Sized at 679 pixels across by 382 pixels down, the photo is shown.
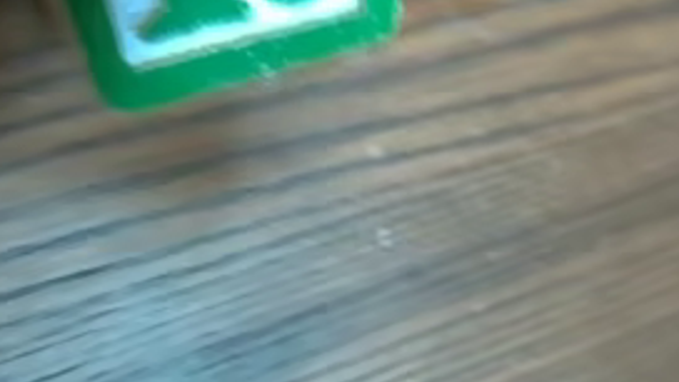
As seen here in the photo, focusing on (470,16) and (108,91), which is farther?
(470,16)

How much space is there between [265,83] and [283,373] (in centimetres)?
5.0

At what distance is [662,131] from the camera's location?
14.3 cm

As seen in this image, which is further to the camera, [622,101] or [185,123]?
[622,101]

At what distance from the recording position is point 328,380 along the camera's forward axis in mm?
137

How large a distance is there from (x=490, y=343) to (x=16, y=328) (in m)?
0.082

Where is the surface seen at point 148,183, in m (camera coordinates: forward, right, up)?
(0.109, -0.025, 0.001)

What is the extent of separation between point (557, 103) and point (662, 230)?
0.143ft

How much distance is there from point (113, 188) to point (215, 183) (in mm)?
13

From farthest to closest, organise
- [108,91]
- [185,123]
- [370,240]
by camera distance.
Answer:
[370,240] → [185,123] → [108,91]

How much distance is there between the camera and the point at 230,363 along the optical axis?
0.128m

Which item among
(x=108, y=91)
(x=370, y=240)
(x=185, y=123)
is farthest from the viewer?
(x=370, y=240)

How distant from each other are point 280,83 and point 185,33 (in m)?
0.039

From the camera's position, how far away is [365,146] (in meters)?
0.120

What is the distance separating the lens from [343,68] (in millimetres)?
113

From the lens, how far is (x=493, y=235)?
0.453ft

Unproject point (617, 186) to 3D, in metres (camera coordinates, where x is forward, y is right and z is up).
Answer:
(0.145, 0.051, 0.001)

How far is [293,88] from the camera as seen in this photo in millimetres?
112

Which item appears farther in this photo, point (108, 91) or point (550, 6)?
point (550, 6)

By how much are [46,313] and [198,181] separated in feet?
0.088

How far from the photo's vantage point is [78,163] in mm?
105

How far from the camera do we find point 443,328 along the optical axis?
14.3cm

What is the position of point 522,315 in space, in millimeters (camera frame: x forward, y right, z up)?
(150, 35, -23)
